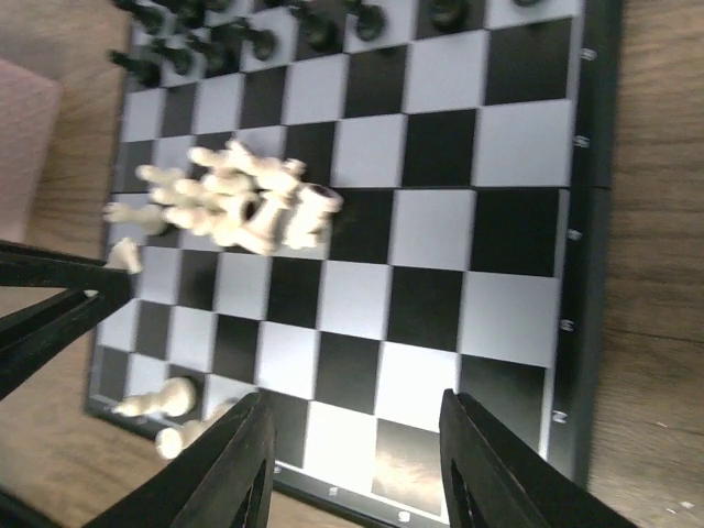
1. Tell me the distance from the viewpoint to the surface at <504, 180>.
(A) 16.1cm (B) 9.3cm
(A) 16.1cm
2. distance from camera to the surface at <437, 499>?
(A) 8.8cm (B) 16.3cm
(B) 16.3cm
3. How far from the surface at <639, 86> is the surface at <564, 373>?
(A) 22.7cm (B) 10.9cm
(B) 10.9cm
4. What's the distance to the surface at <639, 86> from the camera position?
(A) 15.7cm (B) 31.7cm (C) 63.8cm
(A) 15.7cm
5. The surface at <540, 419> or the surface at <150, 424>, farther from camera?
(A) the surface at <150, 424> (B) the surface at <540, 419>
(A) the surface at <150, 424>
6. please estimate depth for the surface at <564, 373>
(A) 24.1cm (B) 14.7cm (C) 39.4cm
(B) 14.7cm
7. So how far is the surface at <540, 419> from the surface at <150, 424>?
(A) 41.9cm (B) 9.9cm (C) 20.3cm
(C) 20.3cm
